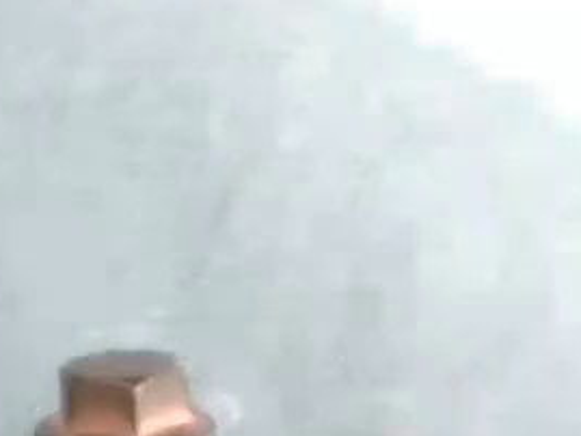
[request] What's nearer the camera in this picture, the copper bolt at pixel x=126, y=419 or the spot at pixel x=152, y=42?
[reply] copper bolt at pixel x=126, y=419
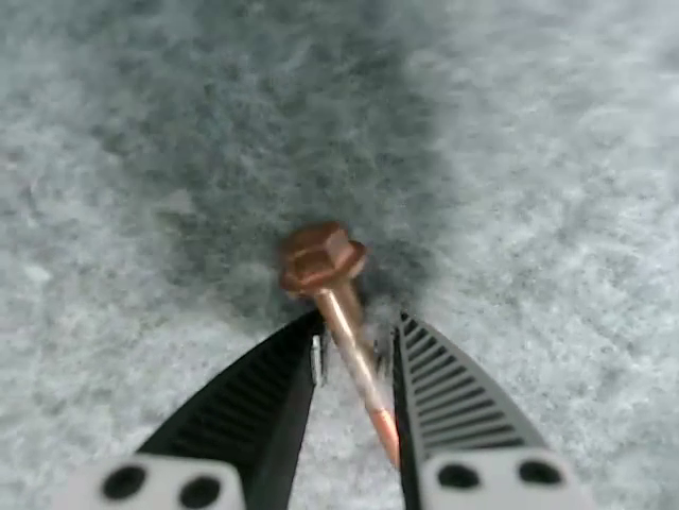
[request] What's nearer the camera in this picture, the spot at pixel x=69, y=341 or the spot at pixel x=282, y=429?
[reply] spot at pixel x=282, y=429
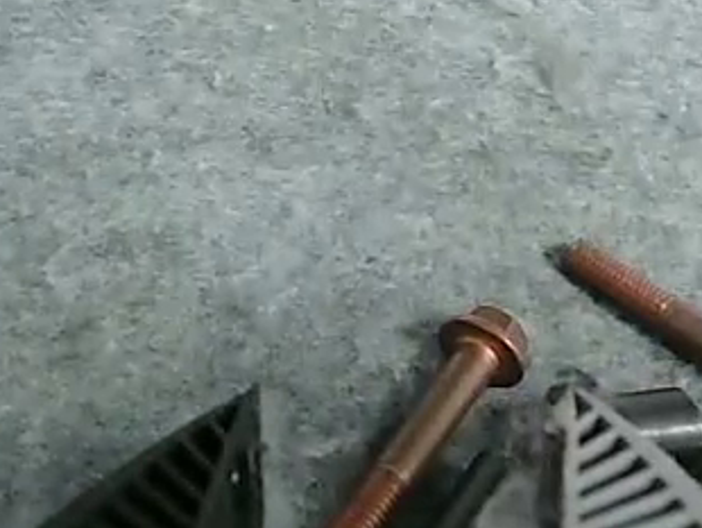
[request] What's nearer the camera in this picture, the bolt at pixel x=413, y=449 or the spot at pixel x=347, y=100?
[reply] bolt at pixel x=413, y=449
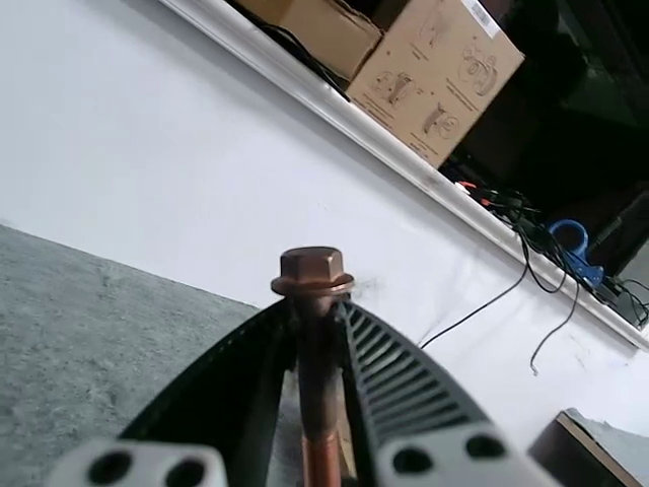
[request] What's nearer the camera in this picture, the copper bolt at pixel x=311, y=272 or the spot at pixel x=513, y=118?
[reply] copper bolt at pixel x=311, y=272
